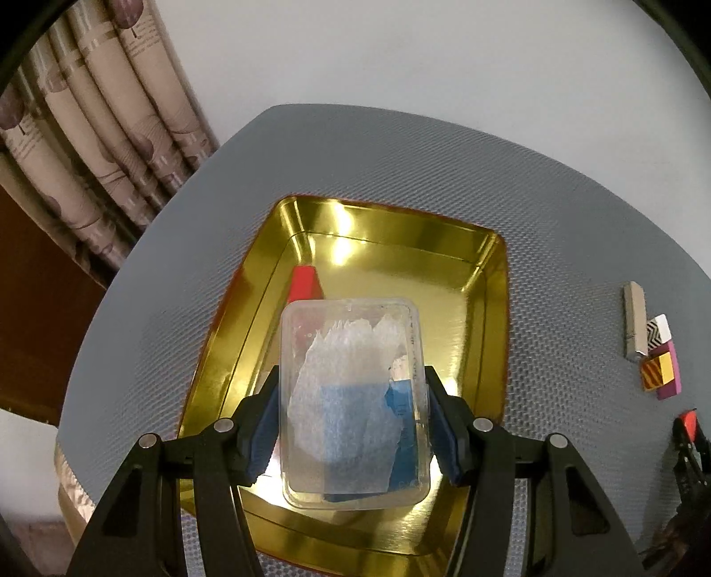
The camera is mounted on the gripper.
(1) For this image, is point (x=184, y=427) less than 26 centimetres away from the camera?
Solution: yes
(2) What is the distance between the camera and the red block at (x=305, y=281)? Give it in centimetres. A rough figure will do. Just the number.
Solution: 19
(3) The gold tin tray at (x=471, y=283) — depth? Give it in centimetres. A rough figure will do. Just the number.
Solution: 21
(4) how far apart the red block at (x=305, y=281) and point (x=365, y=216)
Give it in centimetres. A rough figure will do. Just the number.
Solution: 7
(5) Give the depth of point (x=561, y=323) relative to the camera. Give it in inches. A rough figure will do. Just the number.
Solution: 7
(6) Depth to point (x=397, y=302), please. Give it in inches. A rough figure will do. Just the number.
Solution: 4
